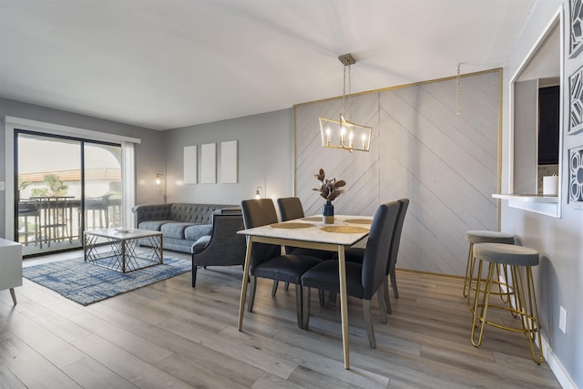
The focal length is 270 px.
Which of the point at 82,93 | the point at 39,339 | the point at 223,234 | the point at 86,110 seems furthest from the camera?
the point at 86,110

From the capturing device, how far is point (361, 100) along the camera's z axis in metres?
3.82

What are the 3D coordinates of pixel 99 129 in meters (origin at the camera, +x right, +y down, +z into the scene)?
(-3.61, -1.22, 5.00)

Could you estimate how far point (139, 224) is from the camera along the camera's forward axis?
16.5ft

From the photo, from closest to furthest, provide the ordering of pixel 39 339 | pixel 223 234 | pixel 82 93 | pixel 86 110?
pixel 39 339 < pixel 223 234 < pixel 82 93 < pixel 86 110

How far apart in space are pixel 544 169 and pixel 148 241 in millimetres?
5870

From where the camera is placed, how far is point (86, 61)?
282cm

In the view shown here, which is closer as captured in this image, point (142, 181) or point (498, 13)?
point (498, 13)

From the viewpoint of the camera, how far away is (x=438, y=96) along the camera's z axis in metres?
3.34

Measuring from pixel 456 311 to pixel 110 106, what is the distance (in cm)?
541

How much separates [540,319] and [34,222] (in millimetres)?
6471

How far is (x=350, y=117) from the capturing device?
3938mm

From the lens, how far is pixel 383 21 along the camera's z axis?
2.19m

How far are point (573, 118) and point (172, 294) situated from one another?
133 inches

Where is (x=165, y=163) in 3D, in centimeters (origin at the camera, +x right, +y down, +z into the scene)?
(-291, -72, 614)

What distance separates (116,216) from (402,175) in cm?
545

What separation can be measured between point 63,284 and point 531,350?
14.1ft

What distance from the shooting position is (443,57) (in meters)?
2.79

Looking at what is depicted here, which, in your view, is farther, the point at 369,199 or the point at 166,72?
the point at 369,199

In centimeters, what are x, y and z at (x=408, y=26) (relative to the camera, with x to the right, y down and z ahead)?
(100, -143, 227)

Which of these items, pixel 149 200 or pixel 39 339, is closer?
pixel 39 339

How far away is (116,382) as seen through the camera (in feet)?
4.97

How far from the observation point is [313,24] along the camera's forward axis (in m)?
2.23
